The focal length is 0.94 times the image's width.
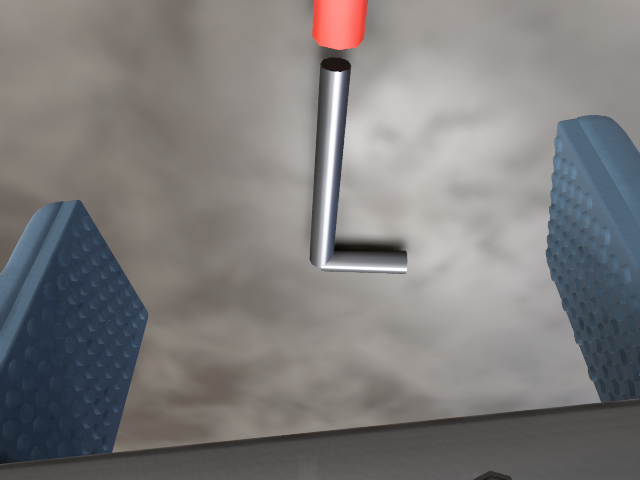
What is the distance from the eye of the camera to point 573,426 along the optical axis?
0.06 m

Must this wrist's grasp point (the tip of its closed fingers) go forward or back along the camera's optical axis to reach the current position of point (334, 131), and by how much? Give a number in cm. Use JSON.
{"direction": "forward", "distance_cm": 7.6}

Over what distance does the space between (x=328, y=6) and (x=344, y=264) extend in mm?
111

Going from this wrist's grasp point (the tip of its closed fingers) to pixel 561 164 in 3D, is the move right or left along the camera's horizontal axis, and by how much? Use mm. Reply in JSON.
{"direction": "right", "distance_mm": 43}

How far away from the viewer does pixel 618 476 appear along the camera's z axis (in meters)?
0.06

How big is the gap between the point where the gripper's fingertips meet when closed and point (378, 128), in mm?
98

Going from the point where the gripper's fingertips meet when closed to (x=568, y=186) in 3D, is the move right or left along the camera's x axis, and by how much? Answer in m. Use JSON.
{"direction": "right", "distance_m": 0.044}

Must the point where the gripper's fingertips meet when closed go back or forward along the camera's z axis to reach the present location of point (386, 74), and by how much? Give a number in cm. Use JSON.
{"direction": "forward", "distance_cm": 7.3}

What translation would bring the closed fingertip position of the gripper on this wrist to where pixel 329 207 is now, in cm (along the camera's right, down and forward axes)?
(0.3, -1.0, 10.0)

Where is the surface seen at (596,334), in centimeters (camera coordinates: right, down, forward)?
(4.8, 1.6, 10.5)

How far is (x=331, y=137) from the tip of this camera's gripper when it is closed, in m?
0.09

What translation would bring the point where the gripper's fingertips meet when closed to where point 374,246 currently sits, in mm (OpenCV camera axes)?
(22, 5, 128)

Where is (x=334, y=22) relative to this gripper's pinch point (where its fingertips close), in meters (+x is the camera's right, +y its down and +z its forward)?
(0.003, -0.061, 0.045)

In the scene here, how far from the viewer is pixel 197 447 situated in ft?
0.23

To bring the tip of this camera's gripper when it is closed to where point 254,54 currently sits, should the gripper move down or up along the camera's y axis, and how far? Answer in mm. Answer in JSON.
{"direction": "up", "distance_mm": 59}

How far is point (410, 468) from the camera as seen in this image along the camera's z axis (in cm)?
6.2

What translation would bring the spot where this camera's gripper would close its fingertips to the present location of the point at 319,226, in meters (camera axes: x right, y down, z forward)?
(-0.001, -0.003, 0.107)

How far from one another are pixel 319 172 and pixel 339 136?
0.056 feet

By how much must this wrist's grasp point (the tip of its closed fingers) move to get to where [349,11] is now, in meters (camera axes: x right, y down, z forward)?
(0.008, -0.064, 0.043)
